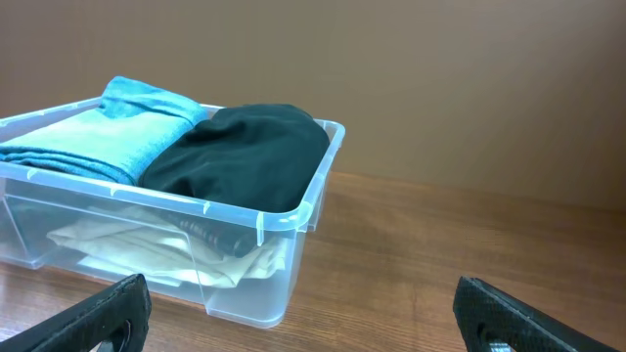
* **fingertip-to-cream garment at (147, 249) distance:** 24.5 cm
